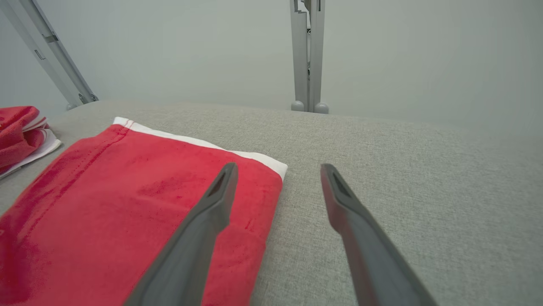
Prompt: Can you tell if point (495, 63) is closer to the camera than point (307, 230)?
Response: no

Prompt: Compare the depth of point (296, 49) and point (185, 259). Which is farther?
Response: point (296, 49)

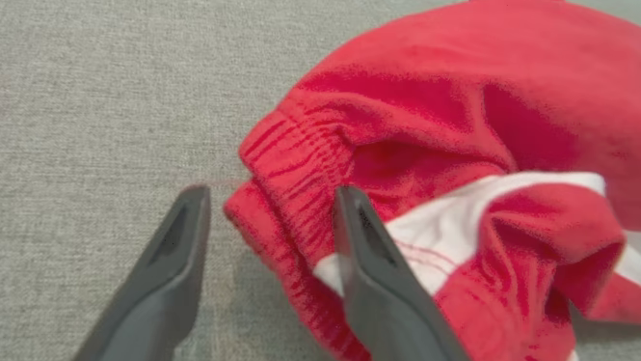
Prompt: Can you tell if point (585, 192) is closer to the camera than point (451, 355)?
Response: no

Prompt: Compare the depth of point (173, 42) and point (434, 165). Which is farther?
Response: point (173, 42)

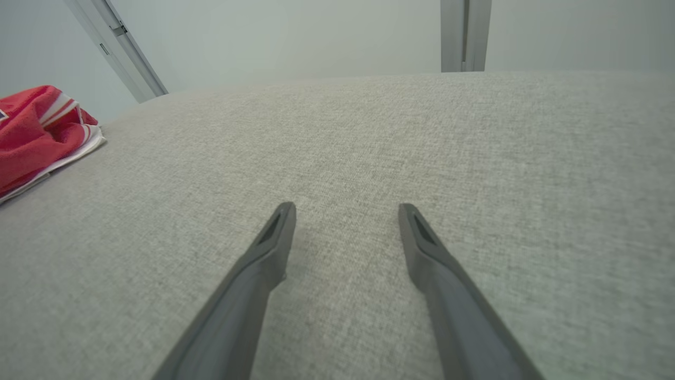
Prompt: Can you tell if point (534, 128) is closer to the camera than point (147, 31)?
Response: yes

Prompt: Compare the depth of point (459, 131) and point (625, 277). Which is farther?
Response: point (459, 131)

